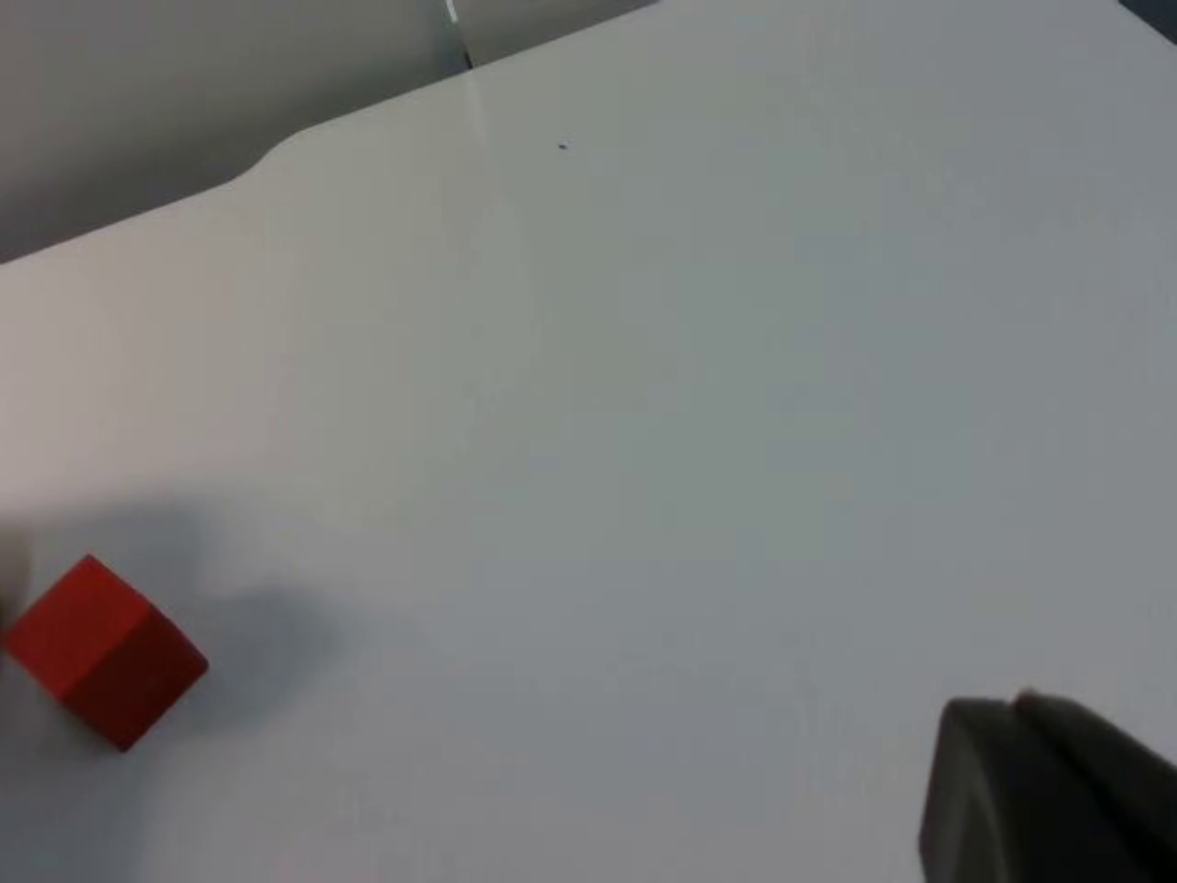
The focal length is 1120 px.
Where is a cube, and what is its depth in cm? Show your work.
Position in the image: (102, 655)
Edge pixels: (44, 593), (165, 711)
Size in the image = sqrt((165 - 44)^2 + (711 - 593)^2) = 169 px
Physical size ≈ 6.9 cm
Depth = focal length * physical size / size in the image = 1120 * 6.9 / 169 = 45.7 cm
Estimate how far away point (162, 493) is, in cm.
56.1
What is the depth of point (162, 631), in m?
0.456
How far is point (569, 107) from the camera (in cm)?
70.0
